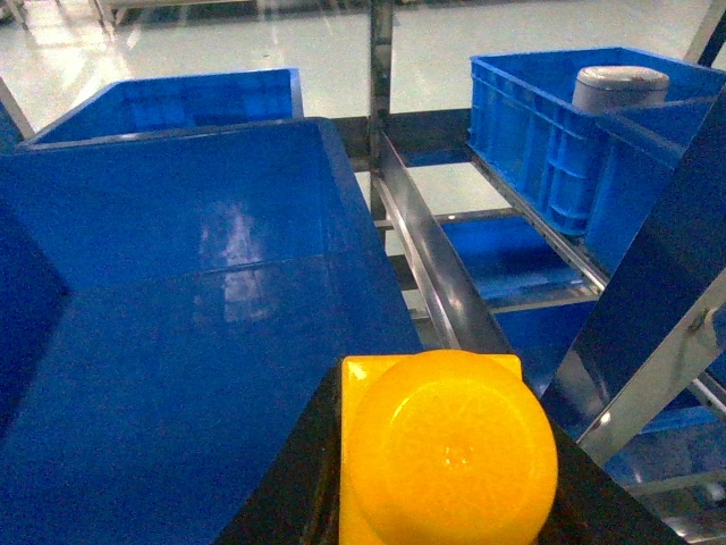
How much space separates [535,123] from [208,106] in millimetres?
580

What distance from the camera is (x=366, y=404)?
0.234 ft

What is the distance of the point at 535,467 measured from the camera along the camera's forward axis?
2.44 inches

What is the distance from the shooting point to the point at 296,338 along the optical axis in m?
0.456

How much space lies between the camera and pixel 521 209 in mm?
766

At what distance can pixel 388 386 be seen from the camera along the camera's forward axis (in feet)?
0.228

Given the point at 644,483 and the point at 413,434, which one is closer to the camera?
the point at 413,434

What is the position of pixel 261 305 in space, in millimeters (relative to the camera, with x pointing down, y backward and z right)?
(25, -493, -118)

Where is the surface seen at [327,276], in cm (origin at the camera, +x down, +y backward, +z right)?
(-0.7, -52.3, -5.0)

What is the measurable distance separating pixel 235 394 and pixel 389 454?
0.377 m

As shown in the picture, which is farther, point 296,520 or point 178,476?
point 178,476

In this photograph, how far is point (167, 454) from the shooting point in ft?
1.207

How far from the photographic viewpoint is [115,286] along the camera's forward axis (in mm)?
521

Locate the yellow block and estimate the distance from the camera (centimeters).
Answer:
(450,450), 6.2 centimeters

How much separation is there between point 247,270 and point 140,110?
0.502 meters

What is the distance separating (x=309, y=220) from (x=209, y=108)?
46.9 centimetres

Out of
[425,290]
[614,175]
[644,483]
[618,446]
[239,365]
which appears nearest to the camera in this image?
[618,446]

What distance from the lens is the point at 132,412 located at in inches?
15.65
